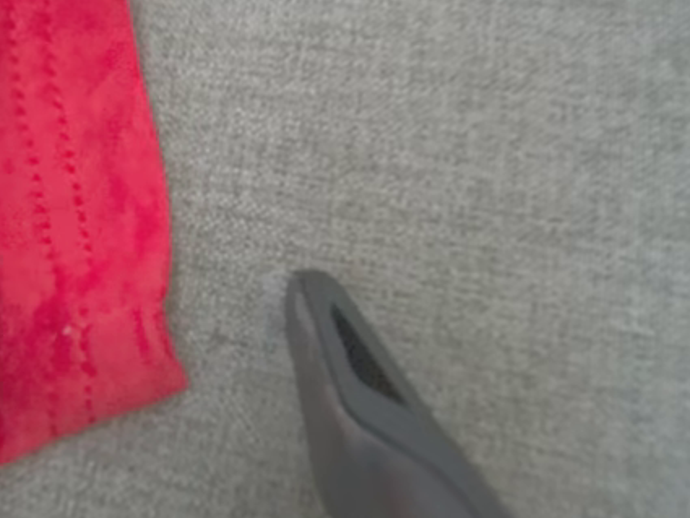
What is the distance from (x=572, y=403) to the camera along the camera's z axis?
9.7cm

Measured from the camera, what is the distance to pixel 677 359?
9.9cm

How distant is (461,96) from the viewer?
0.107 meters

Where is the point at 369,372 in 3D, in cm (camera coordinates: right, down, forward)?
(0.2, 1.2, 8.8)

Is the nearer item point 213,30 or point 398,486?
point 398,486

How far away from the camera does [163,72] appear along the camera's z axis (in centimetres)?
10.8

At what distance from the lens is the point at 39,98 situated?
0.100 meters

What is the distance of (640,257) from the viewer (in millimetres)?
102

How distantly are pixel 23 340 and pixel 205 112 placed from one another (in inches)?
1.53

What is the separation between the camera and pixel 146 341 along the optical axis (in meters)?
0.096

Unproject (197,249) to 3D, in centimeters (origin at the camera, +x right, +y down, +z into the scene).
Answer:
(-1.9, -0.1, 10.1)

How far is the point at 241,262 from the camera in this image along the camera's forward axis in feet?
0.331

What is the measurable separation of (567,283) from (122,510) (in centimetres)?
5.8

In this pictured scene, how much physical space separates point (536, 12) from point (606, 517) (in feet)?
0.204

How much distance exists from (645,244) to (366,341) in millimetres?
36

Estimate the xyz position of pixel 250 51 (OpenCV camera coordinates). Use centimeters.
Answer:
(-1.3, -2.9, 11.0)

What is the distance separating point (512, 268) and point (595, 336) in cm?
1.1

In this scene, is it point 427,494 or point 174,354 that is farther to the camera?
point 174,354

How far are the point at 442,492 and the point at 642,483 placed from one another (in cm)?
3.0

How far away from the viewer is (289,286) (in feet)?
0.322
